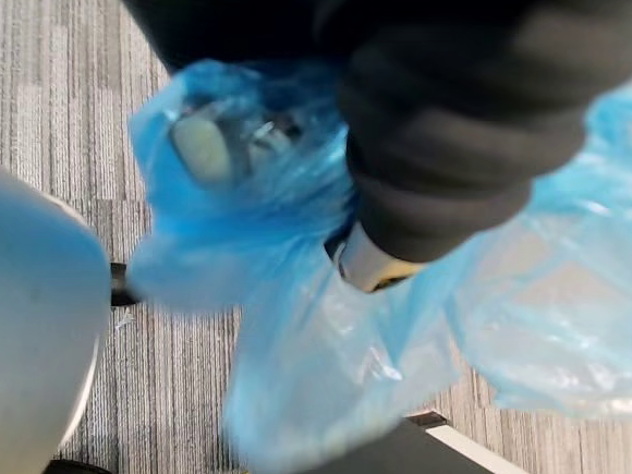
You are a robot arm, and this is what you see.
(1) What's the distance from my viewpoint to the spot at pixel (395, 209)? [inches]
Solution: Around 2.7 in.
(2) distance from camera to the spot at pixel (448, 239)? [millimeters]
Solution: Around 75 mm.
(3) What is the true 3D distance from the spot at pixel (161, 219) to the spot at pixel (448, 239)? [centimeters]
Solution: Around 8.8 cm.
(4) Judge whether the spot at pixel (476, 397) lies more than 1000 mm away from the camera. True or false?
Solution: False.
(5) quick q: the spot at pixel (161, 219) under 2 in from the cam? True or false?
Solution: False.
